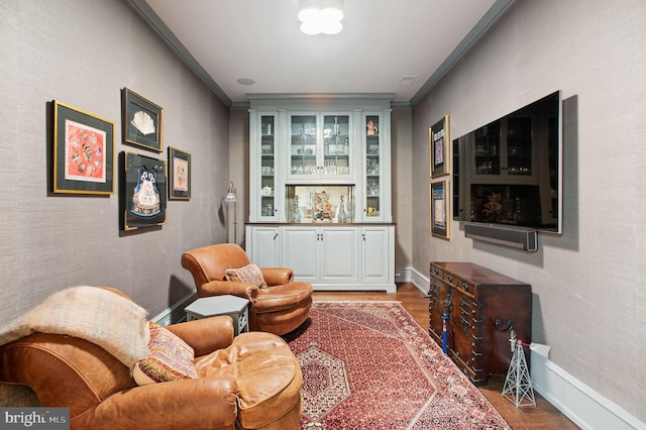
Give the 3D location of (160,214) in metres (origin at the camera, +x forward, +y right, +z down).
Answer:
(2.77, -1.41, 0.00)

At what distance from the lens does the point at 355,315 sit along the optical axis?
3.52 metres

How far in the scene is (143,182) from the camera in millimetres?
2525

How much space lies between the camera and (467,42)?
3.06m

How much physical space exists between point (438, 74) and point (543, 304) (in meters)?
2.85

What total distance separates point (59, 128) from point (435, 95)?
3862mm

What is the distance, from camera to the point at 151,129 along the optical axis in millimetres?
2674

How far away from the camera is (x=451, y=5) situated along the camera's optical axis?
2.52 m

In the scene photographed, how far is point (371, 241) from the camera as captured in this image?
4520 mm

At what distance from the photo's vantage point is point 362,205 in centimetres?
466

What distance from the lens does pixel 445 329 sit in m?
2.59

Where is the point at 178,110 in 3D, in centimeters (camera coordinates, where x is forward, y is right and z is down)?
(321, -146, -105)

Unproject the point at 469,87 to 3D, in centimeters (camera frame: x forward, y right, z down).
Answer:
(316, 145, -126)

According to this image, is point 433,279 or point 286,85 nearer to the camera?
point 433,279

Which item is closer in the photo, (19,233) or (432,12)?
(19,233)

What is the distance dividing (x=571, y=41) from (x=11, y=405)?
3180mm

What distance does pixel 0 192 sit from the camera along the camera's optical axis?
4.68 feet

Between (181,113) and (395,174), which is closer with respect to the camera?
(181,113)

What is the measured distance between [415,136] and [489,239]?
8.70ft

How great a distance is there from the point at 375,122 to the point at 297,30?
6.95 feet

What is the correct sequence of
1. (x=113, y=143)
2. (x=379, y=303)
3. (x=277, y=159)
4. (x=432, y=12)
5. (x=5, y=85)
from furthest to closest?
(x=277, y=159) → (x=379, y=303) → (x=432, y=12) → (x=113, y=143) → (x=5, y=85)

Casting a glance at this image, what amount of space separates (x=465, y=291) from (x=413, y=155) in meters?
3.08

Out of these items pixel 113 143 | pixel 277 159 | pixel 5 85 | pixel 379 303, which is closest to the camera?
pixel 5 85
